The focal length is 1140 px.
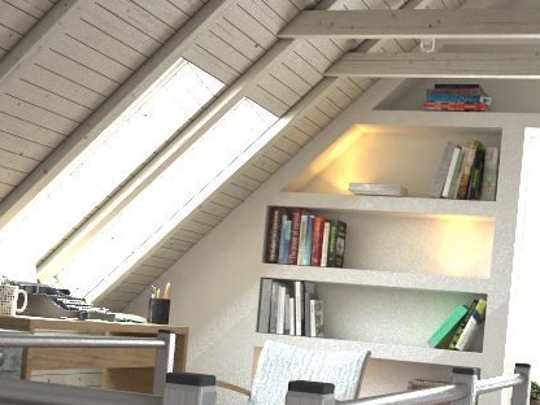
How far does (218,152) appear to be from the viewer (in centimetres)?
486

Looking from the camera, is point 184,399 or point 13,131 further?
point 13,131

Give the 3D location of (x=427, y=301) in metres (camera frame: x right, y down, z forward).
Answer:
(0.72, 0.45, 5.20)

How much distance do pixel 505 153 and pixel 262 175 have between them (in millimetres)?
1074

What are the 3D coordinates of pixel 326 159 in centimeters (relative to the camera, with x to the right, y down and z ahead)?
(26, -20, 534)

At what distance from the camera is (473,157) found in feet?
16.5

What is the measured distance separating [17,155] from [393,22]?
1.36 meters

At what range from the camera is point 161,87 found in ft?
14.0

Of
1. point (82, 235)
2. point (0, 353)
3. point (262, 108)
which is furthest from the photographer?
point (262, 108)

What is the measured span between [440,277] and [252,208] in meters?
0.93

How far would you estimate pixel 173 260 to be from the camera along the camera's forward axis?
17.6 ft

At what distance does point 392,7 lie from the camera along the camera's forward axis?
463cm

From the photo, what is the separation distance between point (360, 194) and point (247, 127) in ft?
2.15

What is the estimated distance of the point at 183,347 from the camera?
4.81 metres

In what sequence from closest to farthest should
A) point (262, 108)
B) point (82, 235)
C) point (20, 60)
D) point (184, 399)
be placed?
point (184, 399)
point (20, 60)
point (82, 235)
point (262, 108)

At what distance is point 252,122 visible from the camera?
4828 mm

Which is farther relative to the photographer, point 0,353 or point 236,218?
point 236,218

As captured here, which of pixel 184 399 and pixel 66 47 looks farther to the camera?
pixel 66 47

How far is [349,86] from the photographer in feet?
16.5

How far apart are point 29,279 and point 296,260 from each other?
1.42 meters

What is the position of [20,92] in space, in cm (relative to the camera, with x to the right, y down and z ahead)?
(-72, -31, 334)

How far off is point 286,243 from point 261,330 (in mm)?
415

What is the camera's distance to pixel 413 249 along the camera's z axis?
17.2 ft
